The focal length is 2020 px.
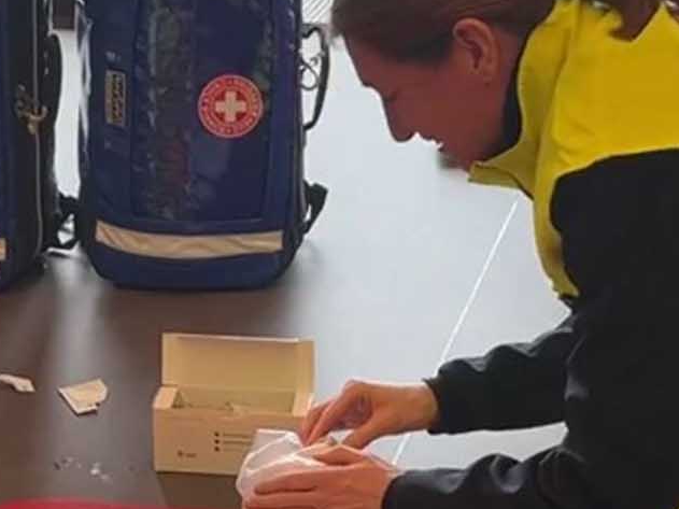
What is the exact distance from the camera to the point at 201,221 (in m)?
2.91

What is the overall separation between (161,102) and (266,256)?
0.89 feet

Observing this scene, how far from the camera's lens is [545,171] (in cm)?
167

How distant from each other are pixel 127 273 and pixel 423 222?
19.8 inches

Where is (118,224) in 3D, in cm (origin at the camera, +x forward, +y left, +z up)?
(294, 32, 4)

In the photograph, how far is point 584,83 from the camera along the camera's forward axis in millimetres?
1641

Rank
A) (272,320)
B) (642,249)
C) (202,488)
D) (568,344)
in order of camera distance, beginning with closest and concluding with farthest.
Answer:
(642,249) → (568,344) → (202,488) → (272,320)

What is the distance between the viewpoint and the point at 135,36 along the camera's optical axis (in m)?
2.84

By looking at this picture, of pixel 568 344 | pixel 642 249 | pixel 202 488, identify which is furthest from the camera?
pixel 202 488

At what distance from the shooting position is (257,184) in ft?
9.54

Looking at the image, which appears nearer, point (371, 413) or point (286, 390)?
point (371, 413)

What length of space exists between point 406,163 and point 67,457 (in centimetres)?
112

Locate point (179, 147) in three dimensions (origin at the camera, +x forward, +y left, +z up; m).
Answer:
(2.88, 0.23, 0.15)

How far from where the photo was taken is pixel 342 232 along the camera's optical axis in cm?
313

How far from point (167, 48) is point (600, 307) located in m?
1.32

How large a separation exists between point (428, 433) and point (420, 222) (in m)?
1.05

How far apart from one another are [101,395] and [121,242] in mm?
369

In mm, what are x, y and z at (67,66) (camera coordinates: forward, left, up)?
(3856, 522, 361)

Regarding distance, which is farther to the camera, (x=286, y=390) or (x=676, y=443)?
(x=286, y=390)

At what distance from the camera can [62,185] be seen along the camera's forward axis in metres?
3.32

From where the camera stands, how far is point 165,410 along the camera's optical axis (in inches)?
94.7

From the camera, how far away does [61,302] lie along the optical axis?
9.55 ft
